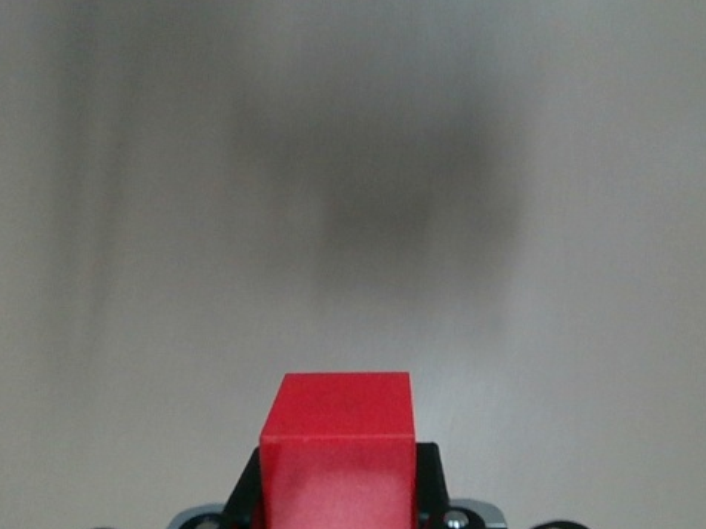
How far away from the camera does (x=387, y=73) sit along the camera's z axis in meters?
0.273

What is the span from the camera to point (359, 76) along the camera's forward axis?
275 millimetres

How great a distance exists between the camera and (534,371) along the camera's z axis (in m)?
0.272

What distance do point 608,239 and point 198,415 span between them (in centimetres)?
21.9

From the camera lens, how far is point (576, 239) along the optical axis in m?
0.268

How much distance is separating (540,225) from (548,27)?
94 mm

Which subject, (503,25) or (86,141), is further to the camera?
(86,141)

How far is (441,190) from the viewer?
0.896ft

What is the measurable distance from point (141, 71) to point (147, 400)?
0.535 ft

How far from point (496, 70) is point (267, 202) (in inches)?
4.96

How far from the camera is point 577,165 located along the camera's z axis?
0.875ft

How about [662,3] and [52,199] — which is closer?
[662,3]

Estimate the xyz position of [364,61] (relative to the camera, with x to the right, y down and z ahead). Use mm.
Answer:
(6, -97, 274)

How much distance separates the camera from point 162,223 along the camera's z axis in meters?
0.288

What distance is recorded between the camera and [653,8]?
0.854ft

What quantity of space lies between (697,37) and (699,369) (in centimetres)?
15.7

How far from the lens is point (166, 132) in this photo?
11.23 inches

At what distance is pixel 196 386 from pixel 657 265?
23.2cm

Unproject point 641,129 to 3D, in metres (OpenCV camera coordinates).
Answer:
(0.136, -0.064, 0.263)

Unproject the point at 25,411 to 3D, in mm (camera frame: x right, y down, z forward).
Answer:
(-167, 75, 300)
